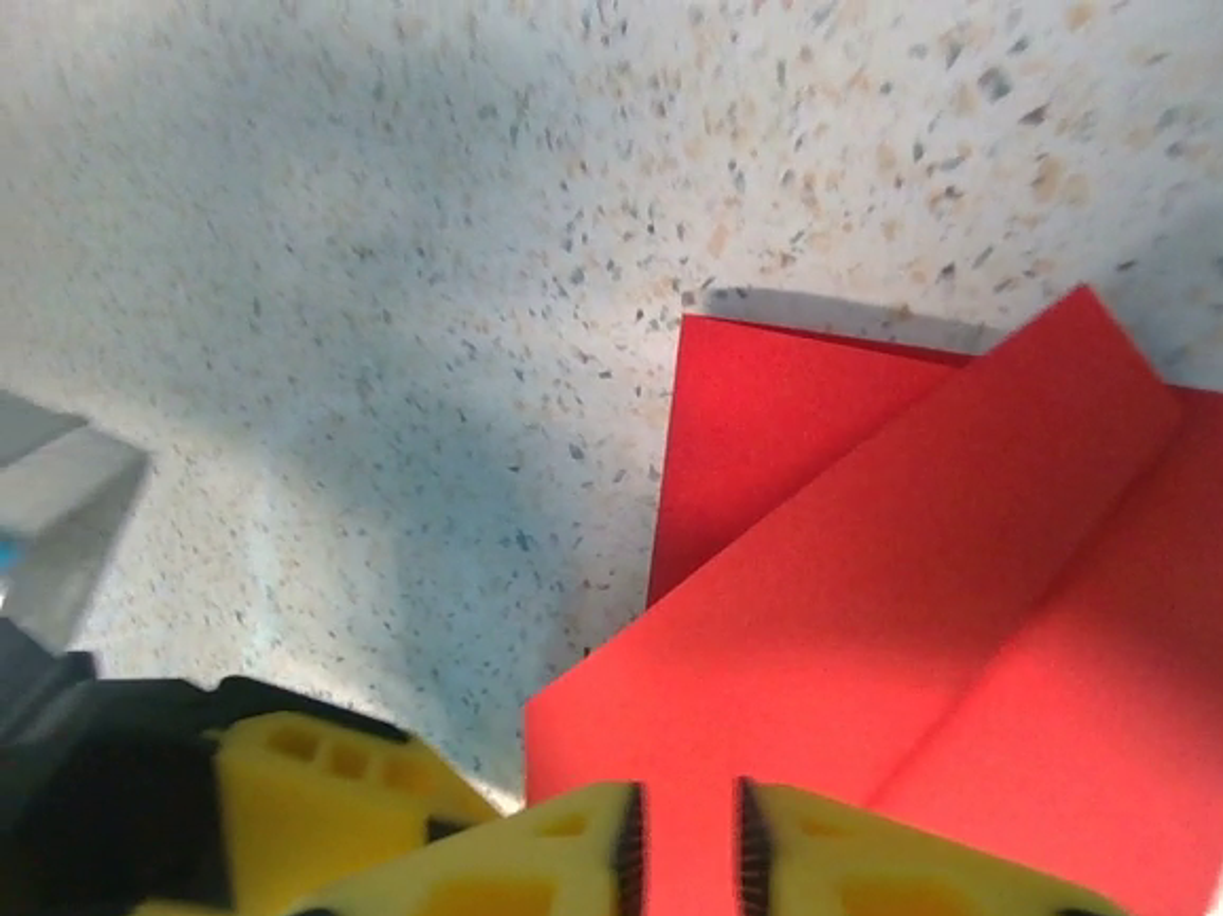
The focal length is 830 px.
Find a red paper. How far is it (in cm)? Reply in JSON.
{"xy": [830, 635], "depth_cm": 11.8}
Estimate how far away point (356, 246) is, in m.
0.215
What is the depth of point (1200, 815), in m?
0.104
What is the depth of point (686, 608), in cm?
12.4
